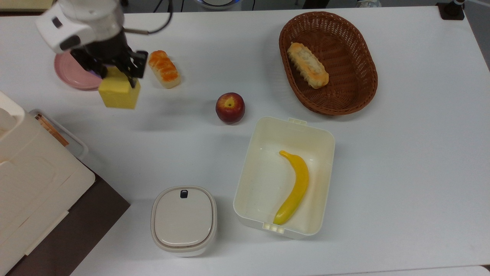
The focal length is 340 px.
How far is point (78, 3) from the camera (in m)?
0.479
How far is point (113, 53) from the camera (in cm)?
59.2
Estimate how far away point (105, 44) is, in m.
0.566
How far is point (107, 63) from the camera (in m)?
0.653
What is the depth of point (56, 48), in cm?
51.2
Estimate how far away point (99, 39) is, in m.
0.543
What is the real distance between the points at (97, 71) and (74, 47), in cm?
6.2
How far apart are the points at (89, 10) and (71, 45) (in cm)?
6.9
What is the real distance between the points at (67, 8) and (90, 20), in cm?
3.3
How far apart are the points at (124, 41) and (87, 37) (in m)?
0.080
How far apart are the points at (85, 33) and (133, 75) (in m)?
0.165
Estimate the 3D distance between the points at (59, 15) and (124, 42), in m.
0.112
